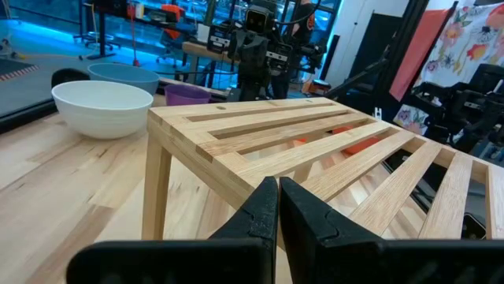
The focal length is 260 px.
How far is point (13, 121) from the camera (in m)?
0.42
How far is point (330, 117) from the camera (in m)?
0.29
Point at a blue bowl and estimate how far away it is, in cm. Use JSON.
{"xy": [124, 74], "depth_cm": 63.3}
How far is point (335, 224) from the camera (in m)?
0.07
